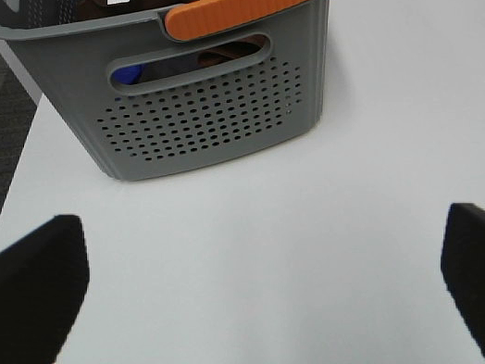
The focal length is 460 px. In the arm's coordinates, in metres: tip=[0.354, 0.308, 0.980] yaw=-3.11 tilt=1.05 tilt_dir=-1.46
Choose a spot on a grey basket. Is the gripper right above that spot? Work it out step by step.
Grey basket: at (208, 116)
Going straight down, the gripper lands: below the image
Error right in the image ≈ -0.063 m
Error up in the image ≈ 0.193 m
Image right, in the arm's axes = (cos(yaw), sin(yaw)) = (cos(-3.11), sin(-3.11)) = (-1.000, -0.032)
Image up, in the arm's axes = (-sin(yaw), cos(yaw)) = (0.032, -1.000)
Move = error right · image right + error up · image up = -0.063 · (-1.000, -0.032) + 0.193 · (0.032, -1.000) = (0.069, -0.191) m
Target = tip + move = (0.354, 0.308) + (0.069, -0.191) = (0.423, 0.117) m
Distance to move = √(0.069² + (-0.191)²) = 0.203 m
Lined up (within 0.02 m)? 0.203 ≥ 0.02, so no
